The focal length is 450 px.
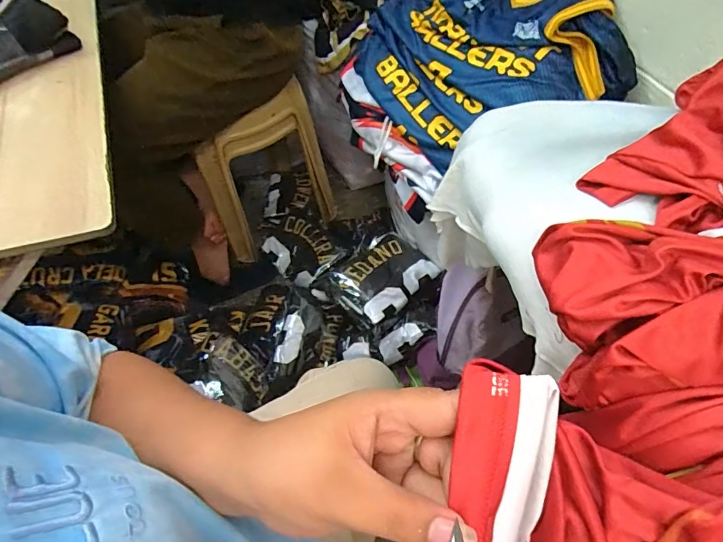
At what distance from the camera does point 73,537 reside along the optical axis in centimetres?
18.6

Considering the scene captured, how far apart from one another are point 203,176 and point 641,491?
1.07m

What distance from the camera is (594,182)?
1.221 feet

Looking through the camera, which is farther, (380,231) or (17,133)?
(380,231)

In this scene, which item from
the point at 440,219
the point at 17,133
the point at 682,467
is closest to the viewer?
the point at 682,467

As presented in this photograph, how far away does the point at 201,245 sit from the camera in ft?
3.95

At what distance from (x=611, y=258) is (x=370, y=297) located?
29.48 inches

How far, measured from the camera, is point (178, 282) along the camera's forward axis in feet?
4.10

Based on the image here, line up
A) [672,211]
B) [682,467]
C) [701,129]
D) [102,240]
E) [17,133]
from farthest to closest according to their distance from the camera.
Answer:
[102,240] → [17,133] → [701,129] → [672,211] → [682,467]

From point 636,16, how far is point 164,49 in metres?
0.82

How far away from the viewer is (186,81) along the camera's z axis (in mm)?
848

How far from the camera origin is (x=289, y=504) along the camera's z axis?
8.07 inches

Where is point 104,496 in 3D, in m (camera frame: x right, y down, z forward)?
(-0.116, 0.102, 0.205)

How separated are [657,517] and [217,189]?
1.08m

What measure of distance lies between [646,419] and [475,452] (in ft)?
0.47

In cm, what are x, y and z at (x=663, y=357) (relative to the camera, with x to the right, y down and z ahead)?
(17.4, 5.0, 24.8)

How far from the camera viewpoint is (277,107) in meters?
1.00

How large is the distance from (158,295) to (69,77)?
0.58 m

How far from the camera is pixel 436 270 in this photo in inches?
42.24

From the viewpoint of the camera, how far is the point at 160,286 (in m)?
1.19

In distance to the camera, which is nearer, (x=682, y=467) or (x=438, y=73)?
(x=682, y=467)

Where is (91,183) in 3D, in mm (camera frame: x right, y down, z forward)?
(-457, -148, 784)

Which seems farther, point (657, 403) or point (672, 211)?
point (672, 211)
